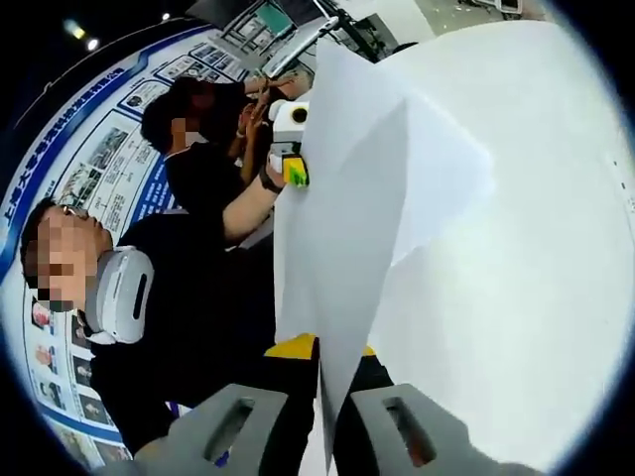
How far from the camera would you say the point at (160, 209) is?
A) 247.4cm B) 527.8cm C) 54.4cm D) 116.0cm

D

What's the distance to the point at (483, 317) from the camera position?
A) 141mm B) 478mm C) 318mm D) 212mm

A

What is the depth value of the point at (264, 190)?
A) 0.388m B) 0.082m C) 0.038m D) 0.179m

A

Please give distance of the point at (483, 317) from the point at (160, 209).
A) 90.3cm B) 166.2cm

B

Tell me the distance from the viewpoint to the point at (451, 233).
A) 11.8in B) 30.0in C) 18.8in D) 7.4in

D

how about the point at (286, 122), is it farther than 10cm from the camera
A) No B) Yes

B

